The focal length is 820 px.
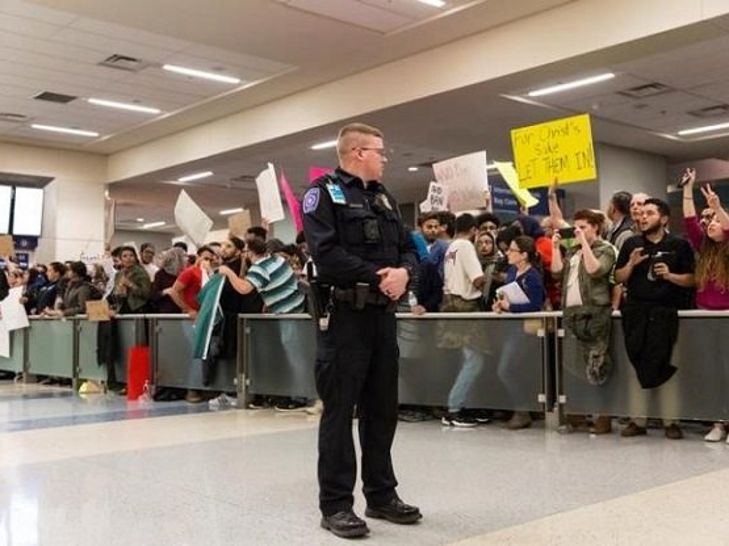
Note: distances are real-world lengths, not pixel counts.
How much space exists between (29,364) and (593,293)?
7.67 meters

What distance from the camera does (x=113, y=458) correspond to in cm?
490

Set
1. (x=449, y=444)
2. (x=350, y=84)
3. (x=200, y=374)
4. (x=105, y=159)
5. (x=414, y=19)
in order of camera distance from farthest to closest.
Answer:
(x=105, y=159) > (x=350, y=84) > (x=414, y=19) > (x=200, y=374) > (x=449, y=444)

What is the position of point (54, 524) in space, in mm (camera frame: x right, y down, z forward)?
(-1267, 1028, 3369)

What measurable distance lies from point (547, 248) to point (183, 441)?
125 inches

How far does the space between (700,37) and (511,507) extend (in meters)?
6.61

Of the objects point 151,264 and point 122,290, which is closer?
point 122,290

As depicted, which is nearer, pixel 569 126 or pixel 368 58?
pixel 569 126

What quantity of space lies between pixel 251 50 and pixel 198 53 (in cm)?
68

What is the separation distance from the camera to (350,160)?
344 cm

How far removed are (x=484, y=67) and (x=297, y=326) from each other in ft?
15.1

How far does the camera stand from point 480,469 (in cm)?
444

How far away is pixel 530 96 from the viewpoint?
440 inches

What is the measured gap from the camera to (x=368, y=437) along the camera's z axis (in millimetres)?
3420

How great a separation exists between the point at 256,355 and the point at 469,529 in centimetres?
445

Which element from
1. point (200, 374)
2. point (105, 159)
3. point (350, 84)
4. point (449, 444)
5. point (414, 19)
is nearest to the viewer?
point (449, 444)

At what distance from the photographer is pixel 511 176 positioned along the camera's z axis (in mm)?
7365

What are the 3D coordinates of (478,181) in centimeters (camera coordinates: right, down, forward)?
(100, -79, 718)

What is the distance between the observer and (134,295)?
8.86 meters

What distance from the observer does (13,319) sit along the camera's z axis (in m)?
10.5

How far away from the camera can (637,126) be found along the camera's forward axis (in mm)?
13312

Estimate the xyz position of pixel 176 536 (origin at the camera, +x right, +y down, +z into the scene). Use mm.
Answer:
(-721, 1010, 3163)

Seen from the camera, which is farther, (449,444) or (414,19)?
(414,19)
